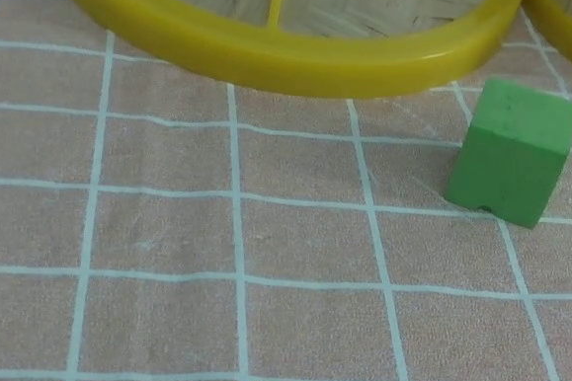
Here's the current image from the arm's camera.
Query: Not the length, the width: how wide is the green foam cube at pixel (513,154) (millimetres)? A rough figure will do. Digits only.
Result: 33
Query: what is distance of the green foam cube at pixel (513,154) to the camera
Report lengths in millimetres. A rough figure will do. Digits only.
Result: 292
